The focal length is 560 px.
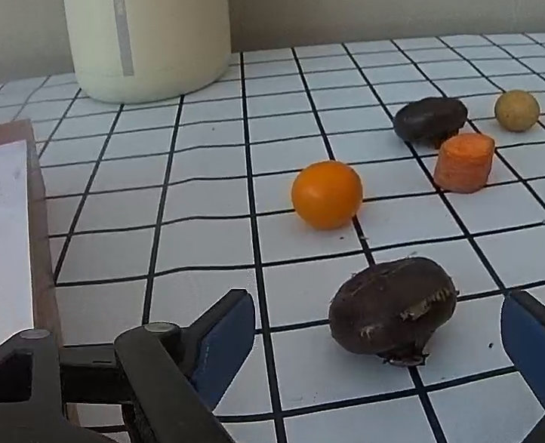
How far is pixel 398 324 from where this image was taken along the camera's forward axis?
17.0 cm

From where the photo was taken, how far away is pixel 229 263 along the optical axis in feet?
0.81

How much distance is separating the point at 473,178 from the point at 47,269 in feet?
0.67

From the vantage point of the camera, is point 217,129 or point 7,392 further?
point 217,129

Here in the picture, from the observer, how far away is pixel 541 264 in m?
0.22

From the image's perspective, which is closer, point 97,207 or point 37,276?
point 37,276

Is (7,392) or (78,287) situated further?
(78,287)

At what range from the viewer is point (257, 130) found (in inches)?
14.11

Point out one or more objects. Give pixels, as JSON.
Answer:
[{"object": "brown box", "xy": [34, 216]}]

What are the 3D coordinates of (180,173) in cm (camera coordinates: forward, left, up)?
(31.9, 5.3, 2.6)

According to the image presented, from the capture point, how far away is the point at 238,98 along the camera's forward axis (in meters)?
0.41

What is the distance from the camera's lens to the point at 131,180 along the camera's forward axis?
12.51 inches

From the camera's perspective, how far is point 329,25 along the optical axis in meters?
0.53

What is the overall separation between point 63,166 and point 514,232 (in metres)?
0.27

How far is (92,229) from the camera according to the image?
277 mm

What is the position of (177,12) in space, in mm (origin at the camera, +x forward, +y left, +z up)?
(386, 72, 148)

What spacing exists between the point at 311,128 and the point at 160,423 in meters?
0.30

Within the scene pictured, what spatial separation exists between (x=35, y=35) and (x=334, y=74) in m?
0.31
